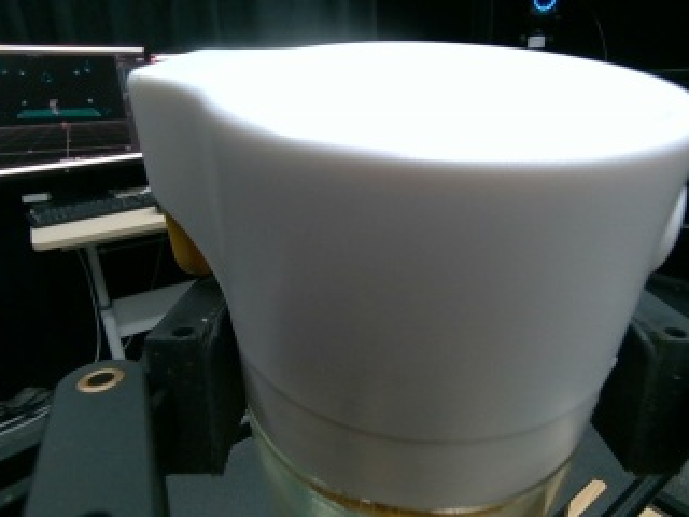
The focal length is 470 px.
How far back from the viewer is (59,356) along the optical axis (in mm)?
1962

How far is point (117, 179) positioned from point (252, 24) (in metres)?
1.043

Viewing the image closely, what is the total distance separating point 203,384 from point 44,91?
2174mm

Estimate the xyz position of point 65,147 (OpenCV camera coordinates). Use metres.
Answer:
(-1.106, -0.441, 1.864)

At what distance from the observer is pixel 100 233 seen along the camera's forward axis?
1436mm

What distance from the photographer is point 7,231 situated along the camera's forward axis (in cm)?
179.0

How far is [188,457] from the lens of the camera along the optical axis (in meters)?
0.079

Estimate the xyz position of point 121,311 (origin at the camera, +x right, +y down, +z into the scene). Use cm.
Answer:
(-88.5, 21.0, 186.9)

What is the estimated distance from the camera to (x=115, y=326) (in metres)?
1.854

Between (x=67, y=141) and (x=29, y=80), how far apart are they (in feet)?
0.798

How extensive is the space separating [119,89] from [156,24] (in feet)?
1.564

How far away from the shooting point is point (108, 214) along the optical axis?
5.287 ft

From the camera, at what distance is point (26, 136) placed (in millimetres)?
1778

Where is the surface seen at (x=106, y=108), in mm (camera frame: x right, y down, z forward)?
(-993, -626, 1960)

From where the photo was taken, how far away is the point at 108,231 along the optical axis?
1452 mm

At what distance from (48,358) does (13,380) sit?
13.7 cm

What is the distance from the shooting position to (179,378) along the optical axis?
7.5 cm
